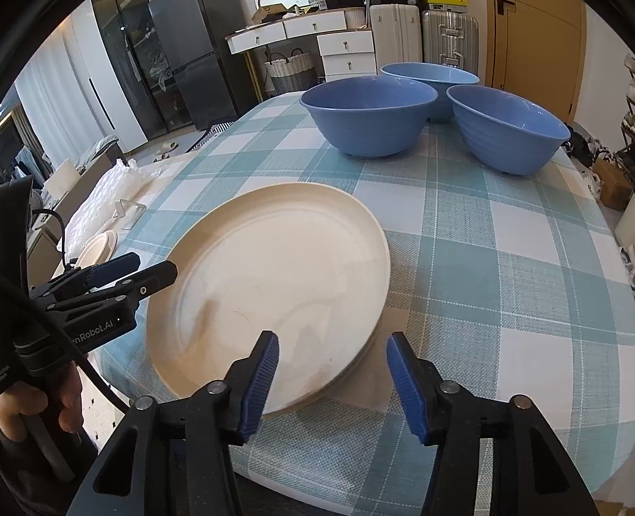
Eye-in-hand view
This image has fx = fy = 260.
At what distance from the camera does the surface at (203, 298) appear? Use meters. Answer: 0.185 meters from the camera.
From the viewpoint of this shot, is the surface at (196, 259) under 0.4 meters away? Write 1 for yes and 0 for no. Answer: 1
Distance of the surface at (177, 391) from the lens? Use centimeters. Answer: It's about 12.3 centimeters away.
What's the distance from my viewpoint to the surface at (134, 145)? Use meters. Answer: I'd say 2.160 meters.
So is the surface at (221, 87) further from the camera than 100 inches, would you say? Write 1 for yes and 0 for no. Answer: 0
